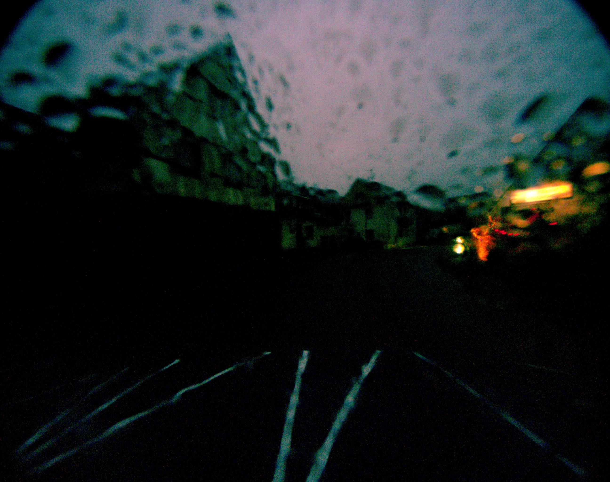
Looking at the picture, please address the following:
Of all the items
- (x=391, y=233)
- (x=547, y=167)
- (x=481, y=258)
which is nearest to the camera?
(x=547, y=167)

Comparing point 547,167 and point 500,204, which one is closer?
point 547,167

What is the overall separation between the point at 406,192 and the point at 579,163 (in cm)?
2500

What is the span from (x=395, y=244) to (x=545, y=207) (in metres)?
20.7

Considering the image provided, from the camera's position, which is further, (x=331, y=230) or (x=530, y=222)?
(x=331, y=230)

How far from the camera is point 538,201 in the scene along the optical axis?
11.2 metres

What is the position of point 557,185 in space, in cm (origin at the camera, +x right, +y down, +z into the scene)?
(1244, -286, 1061)

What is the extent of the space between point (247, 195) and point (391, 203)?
26.6m

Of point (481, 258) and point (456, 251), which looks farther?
point (456, 251)

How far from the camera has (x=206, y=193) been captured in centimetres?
692

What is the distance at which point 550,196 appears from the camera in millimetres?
10778

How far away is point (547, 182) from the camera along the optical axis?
35.6ft

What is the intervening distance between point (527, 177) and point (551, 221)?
8.19ft

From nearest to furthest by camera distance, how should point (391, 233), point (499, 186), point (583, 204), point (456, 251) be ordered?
point (583, 204) < point (499, 186) < point (456, 251) < point (391, 233)

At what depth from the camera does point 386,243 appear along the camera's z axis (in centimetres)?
3056

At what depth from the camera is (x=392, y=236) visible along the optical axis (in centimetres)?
3111

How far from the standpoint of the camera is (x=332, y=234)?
88.0 ft

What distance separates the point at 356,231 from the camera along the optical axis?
34.1 m

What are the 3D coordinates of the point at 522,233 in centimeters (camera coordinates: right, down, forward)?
(1184, -54, 1171)

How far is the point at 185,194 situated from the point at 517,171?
16102mm

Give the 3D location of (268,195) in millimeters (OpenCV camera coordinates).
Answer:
(-1878, -2364, 10601)

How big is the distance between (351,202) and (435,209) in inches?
1173

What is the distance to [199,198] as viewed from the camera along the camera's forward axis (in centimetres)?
668
